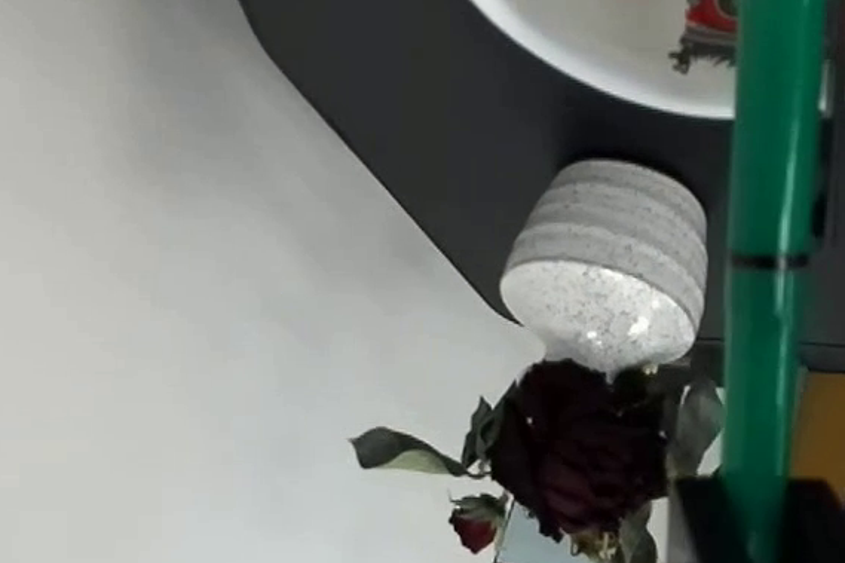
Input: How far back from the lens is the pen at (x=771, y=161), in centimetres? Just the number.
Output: 14.2
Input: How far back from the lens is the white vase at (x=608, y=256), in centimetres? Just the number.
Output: 37.4
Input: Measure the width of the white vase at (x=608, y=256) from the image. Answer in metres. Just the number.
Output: 0.070
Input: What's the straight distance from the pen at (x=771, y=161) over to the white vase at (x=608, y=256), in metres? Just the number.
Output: 0.234
